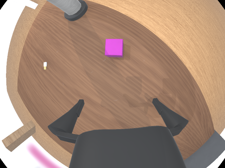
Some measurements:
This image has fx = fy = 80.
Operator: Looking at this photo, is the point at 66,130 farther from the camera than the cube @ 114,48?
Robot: No
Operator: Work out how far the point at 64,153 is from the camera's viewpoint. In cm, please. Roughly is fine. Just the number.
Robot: 159
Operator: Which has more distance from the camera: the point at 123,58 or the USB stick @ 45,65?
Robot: USB stick @ 45,65
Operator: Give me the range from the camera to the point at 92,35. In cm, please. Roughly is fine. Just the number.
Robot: 21
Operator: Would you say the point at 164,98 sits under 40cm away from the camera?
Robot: Yes
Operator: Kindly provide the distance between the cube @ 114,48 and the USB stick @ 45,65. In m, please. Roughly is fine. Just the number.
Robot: 0.28
